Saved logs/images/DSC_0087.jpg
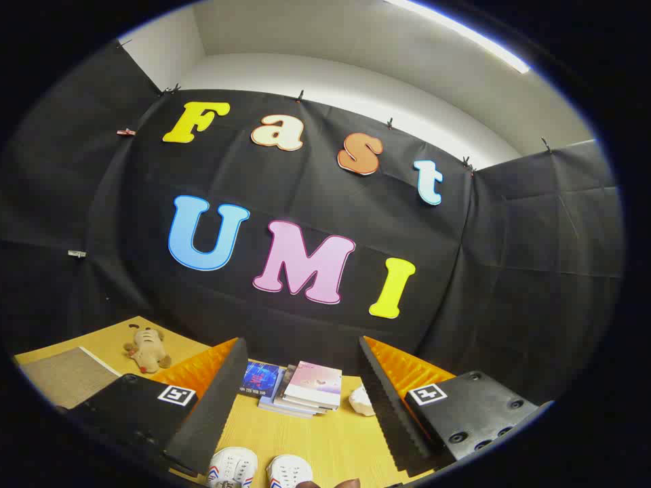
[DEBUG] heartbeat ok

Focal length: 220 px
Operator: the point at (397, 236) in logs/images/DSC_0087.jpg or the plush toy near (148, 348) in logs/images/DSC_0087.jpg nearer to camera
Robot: The plush toy near (148, 348) in logs/images/DSC_0087.jpg.
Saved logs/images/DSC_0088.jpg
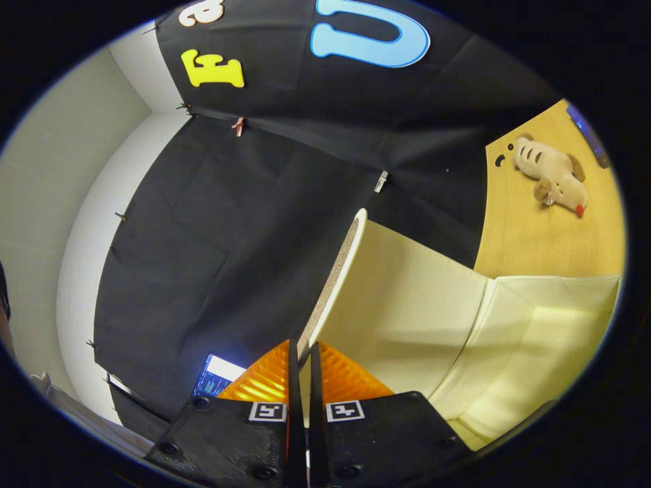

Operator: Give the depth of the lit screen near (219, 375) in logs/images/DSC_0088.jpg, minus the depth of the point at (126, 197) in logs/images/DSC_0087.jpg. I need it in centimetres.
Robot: -18.2 cm.
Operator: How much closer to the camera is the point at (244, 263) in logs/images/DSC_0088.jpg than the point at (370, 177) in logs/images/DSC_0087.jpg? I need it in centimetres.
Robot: 14.8 cm.
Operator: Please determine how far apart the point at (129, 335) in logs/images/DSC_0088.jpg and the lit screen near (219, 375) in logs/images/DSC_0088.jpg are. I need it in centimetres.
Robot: 64.5 cm.
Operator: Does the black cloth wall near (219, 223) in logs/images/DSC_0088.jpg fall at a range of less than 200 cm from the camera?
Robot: Yes.
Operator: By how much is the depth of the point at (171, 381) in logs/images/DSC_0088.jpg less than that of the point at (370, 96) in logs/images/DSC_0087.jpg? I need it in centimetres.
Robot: 40.8 cm.
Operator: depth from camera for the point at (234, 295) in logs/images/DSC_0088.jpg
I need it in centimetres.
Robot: 79.8 cm.
